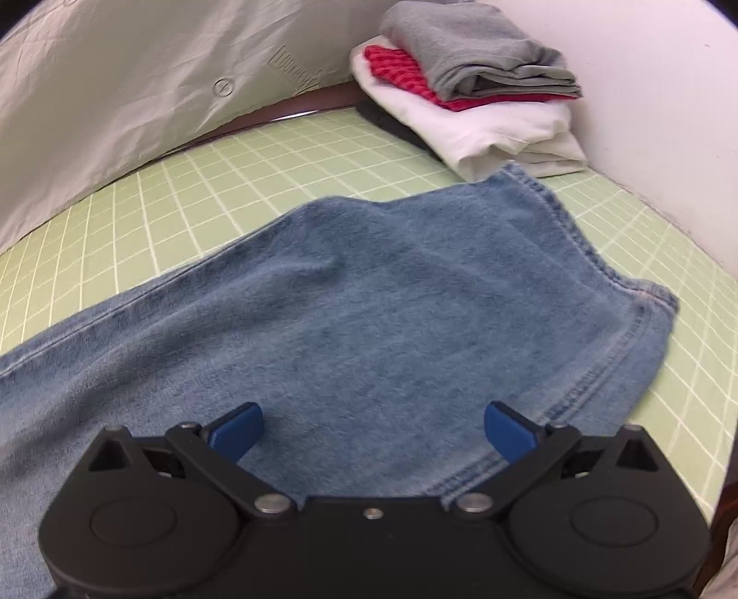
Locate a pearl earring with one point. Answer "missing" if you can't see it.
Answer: missing
